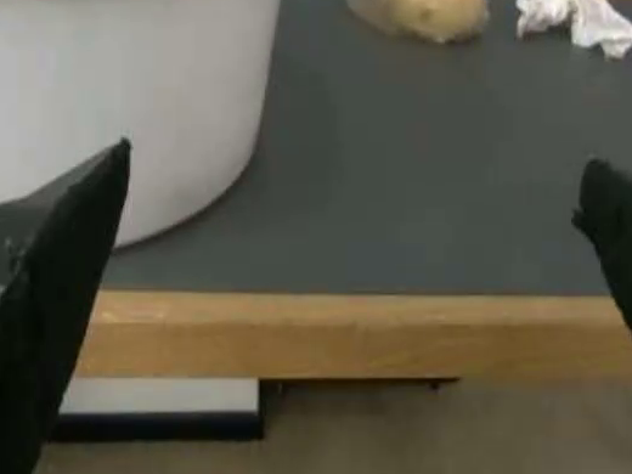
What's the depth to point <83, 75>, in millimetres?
around 195 millimetres
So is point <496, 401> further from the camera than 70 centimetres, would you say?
yes
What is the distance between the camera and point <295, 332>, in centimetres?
around 23.2 centimetres
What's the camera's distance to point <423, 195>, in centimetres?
around 29.5 centimetres
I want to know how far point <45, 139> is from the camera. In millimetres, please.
around 202 millimetres
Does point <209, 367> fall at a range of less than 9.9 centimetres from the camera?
no
